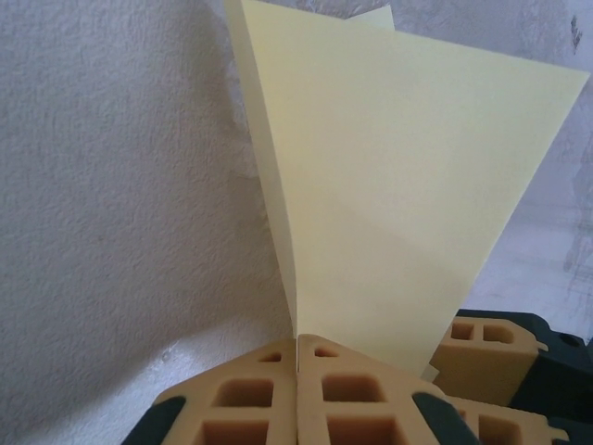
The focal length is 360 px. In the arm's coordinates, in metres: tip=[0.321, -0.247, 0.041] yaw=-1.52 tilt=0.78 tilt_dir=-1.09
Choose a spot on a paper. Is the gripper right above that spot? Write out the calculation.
Paper: pixel (389, 204)
Spot straight below the gripper: (242, 321)
Gap right in the image ≈ 0.041 m
Gap up in the image ≈ 0.035 m
Image right, in the arm's axes = (cos(yaw), sin(yaw)) = (cos(-1.52), sin(-1.52)) = (0.051, -0.999)
Image up, in the arm's axes = (-sin(yaw), cos(yaw)) = (0.999, 0.051)
Move = gap right · image right + gap up · image up = 0.041 · (0.051, -0.999) + 0.035 · (0.999, 0.051) = (0.037, -0.039) m
Goal = tip + move = (0.321, -0.247) + (0.037, -0.039) = (0.358, -0.286) m
Length of the move = √(0.037² + (-0.039)²) = 0.054 m
Lined up (within 0.02 m)? 0.054 ≥ 0.02, so no
